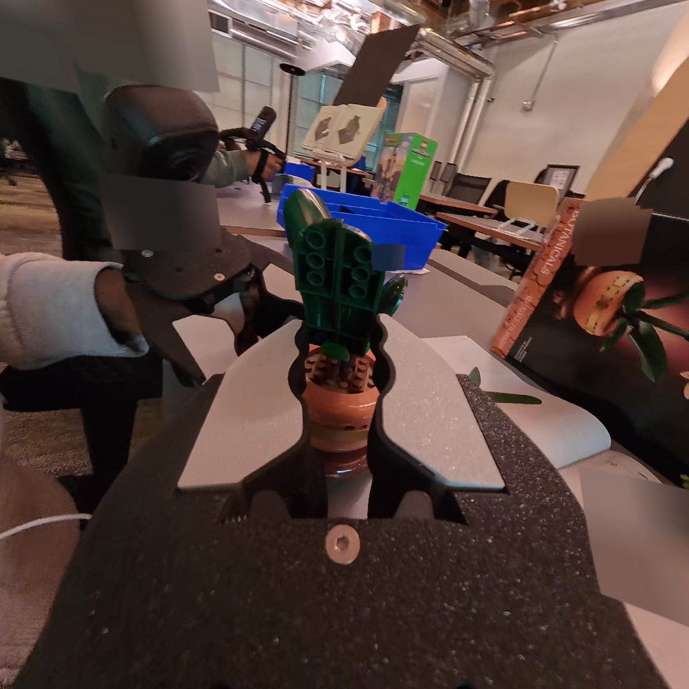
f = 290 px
1. What's the spatial distance between point x=539, y=480 and the pot at x=335, y=413, in cm? Reply in plain English.
Close to 9.7cm.
2. What's the z-distance of the blue bin at x=391, y=231 from the camera, in cm? Reply in plain English.
Maybe 53.7cm.
3. What's the depth of point x=184, y=580 in this frame, in cm? Reply in plain English.
That's 4.5cm.
4. Check the photo: how much farther is the pot at x=335, y=413 than the tall green leaf at x=337, y=276, in cm? Reply in plain English.
I'd say 4.2cm.
5. What's the depth of the loose green leaf at x=510, y=397 in this frame, in cm? Reply in plain English.
30.3cm from the camera.
6. Along the viewing direction, how far away is point x=496, y=191, in cm? Reply in plain English.
I'd estimate 414.8cm.
7. Order point x=574, y=50 and point x=458, y=221 by distance to the camera: which is closest? Reply in plain English.
That's point x=458, y=221.
8. If I'm looking through this camera, how far away is point x=539, y=480, in cm? Reply in plain English.
Roughly 6.3cm.
